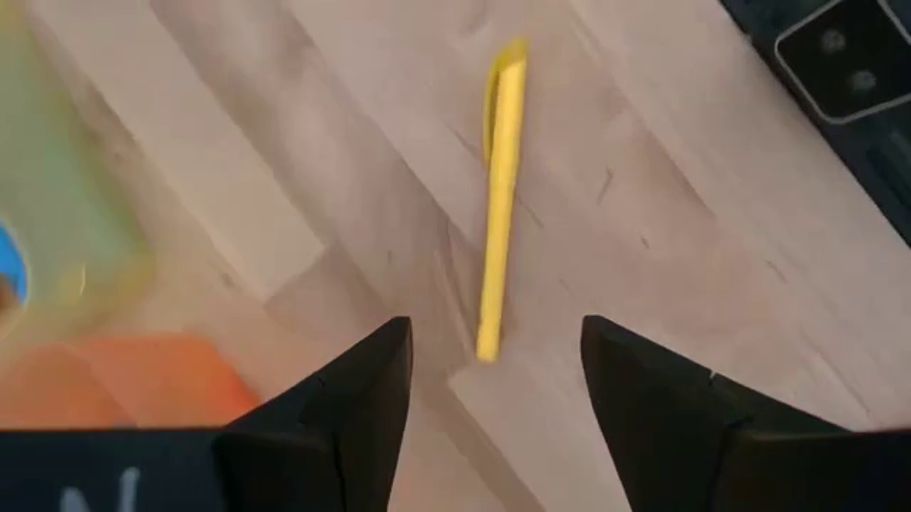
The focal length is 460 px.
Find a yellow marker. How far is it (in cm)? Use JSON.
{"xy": [504, 101], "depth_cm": 19.1}
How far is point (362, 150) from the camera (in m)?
0.20
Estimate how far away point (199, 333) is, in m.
0.21
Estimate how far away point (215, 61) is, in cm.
20.7
